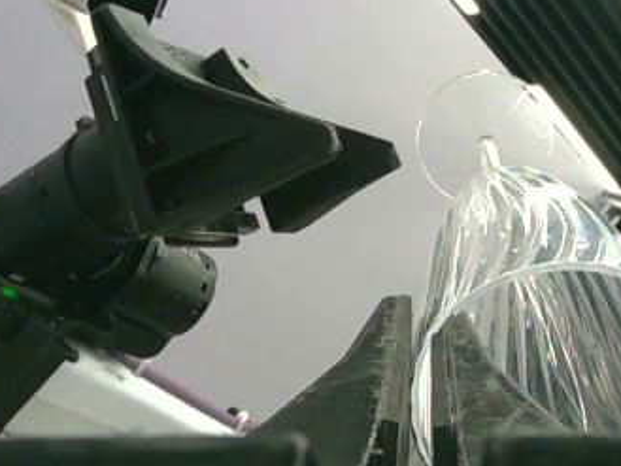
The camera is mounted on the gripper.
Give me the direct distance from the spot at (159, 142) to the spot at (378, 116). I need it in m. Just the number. 0.590
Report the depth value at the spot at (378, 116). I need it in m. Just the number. 0.887
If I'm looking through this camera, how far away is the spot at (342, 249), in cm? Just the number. 91.1
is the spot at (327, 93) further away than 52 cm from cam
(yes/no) yes
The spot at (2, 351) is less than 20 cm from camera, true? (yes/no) no
